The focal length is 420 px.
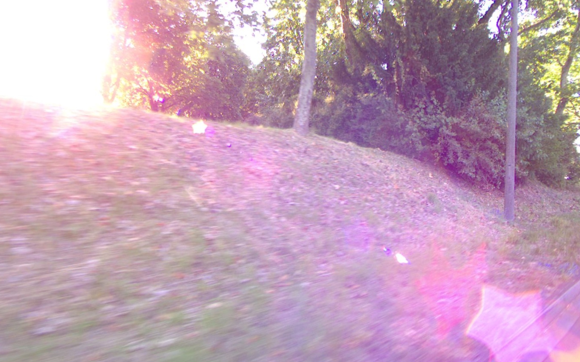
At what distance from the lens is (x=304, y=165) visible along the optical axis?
30.2 feet

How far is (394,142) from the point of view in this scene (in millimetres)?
14480

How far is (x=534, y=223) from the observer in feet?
35.8

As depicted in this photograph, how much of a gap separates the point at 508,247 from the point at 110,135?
6.98 metres

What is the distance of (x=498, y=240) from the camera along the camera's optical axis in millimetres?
8217

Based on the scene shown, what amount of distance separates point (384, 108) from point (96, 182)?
10617mm

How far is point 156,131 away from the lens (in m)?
8.08

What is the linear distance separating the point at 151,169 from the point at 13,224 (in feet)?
8.15

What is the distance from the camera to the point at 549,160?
18.6 metres

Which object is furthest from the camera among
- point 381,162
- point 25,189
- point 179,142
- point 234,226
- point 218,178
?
point 381,162

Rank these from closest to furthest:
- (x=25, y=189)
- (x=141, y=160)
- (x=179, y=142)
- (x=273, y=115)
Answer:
(x=25, y=189) → (x=141, y=160) → (x=179, y=142) → (x=273, y=115)

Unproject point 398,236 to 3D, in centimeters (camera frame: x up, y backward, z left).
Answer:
(-93, -747, -188)

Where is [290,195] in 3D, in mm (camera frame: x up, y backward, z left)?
(-251, -7651, -2)

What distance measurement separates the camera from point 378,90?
15.6 metres

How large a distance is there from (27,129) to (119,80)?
2266cm

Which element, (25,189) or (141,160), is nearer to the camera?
(25,189)

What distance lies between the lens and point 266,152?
9323mm

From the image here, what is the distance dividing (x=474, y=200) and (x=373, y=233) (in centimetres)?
613

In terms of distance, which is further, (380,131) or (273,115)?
(273,115)

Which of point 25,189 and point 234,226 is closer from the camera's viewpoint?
point 25,189

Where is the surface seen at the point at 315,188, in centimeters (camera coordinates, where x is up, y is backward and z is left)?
(-14, -834, -50)

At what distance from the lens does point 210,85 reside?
1417 inches

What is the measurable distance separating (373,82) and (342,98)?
1.75 meters
